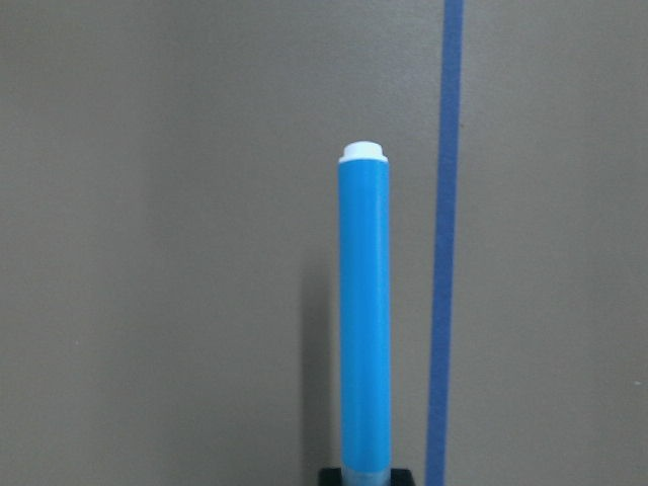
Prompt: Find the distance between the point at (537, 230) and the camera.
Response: Approximately 24.3 cm

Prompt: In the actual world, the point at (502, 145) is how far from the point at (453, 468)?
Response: Approximately 17.1 cm

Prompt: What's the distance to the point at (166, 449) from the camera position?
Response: Approximately 24.9 cm

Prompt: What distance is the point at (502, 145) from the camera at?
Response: Approximately 24.3 cm

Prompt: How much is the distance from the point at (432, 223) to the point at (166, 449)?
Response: Approximately 18.6 cm

